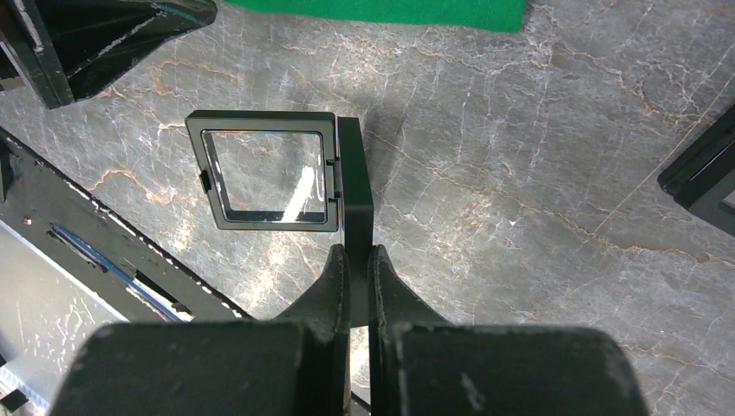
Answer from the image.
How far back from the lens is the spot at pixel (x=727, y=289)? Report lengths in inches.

6.7 in

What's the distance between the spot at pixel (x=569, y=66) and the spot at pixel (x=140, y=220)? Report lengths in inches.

12.7 in

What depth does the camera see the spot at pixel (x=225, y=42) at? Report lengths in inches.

8.5 in

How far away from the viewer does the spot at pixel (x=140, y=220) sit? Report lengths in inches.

12.3 in

